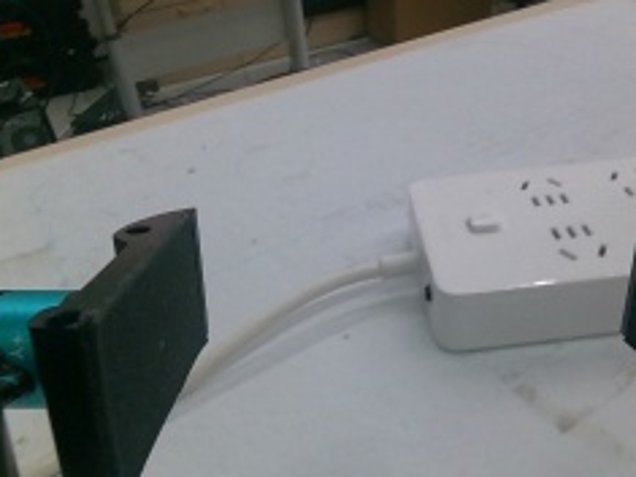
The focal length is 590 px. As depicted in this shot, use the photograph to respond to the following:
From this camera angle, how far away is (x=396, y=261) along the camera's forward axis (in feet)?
0.819

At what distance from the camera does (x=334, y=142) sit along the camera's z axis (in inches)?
15.52

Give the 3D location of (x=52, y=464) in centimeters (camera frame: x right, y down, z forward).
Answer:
(-9.1, 7.8, 20.8)

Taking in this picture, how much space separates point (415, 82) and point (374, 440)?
33.7 cm

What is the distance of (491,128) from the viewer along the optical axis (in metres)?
0.384

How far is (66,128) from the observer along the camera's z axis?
2.267 m

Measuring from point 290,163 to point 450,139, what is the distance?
10.4cm

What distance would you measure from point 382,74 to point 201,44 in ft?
5.080

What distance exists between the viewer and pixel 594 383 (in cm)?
20.4

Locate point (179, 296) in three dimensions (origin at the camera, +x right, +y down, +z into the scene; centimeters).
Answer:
(-2.2, 0.9, 9.5)

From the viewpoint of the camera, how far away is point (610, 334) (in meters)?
0.219

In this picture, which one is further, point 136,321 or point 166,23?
point 166,23

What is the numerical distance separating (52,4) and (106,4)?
951 mm

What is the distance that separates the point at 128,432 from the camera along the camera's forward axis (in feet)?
0.250

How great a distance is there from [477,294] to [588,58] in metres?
0.353

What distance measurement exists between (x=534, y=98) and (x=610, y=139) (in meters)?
0.078

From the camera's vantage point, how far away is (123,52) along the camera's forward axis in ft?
5.618

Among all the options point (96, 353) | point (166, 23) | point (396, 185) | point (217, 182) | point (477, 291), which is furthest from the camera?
point (166, 23)

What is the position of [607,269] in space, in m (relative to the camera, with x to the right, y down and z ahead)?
(0.107, 0.011, 0.209)

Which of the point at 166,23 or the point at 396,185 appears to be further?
the point at 166,23

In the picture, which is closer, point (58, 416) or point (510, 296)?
point (58, 416)

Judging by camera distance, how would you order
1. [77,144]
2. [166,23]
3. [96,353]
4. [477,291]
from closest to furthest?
[96,353]
[477,291]
[77,144]
[166,23]

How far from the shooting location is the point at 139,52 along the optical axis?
1815 millimetres
